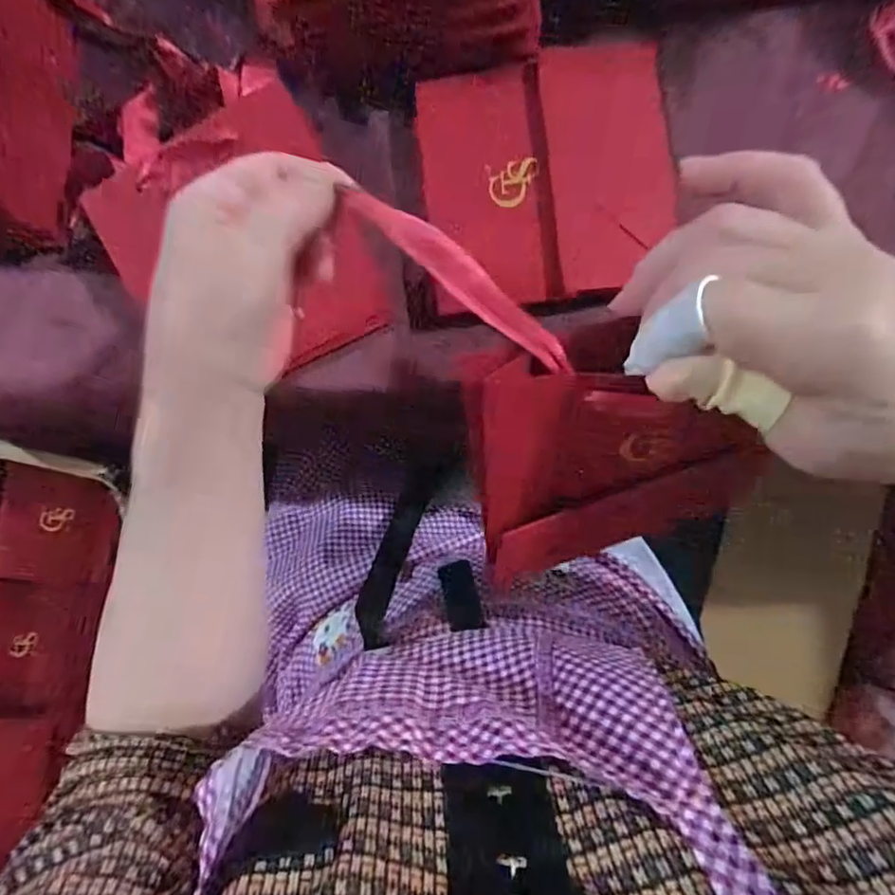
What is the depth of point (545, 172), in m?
0.310
